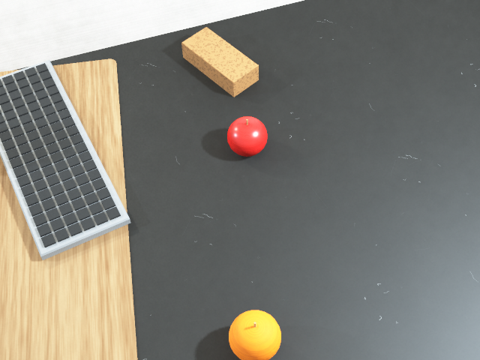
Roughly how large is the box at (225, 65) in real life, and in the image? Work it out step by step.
Actual span ≈ 13.2 cm
Opposite edges: (190, 37), (250, 85)
Span in the image = sqrt((250 - 190)^2 + (85 - 37)^2) = 77 px
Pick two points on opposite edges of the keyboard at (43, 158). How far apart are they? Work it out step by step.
Actual span ≈ 13.0 cm
Opposite edges: (7, 174), (89, 139)
Span in the image = sqrt((89 - 7)^2 + (174 - 139)^2) = 89 px
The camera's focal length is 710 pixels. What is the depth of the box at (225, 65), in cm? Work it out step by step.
Depth = focal length * actual span / span in the image = 710 * 13.2 / 77 = 121.7 cm
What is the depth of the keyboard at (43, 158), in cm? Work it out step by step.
Depth = focal length * actual span / span in the image = 710 * 13.0 / 89 = 103.7 cm
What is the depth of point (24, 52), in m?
1.42
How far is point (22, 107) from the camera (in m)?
1.11
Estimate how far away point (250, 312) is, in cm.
86.3
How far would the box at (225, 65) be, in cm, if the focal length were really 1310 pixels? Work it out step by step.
Depth = focal length * actual span / span in the image = 1310 * 13.2 / 77 = 224.6 cm
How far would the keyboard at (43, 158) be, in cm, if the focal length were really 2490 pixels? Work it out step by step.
Depth = focal length * actual span / span in the image = 2490 * 13.0 / 89 = 363.7 cm
